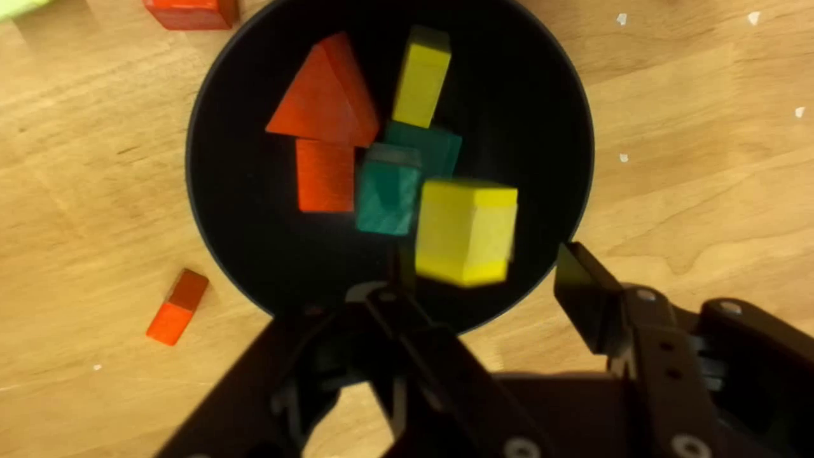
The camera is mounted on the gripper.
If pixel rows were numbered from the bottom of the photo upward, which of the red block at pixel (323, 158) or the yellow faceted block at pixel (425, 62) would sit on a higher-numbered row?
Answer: the yellow faceted block
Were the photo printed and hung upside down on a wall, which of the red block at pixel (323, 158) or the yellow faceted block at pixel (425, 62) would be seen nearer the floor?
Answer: the yellow faceted block
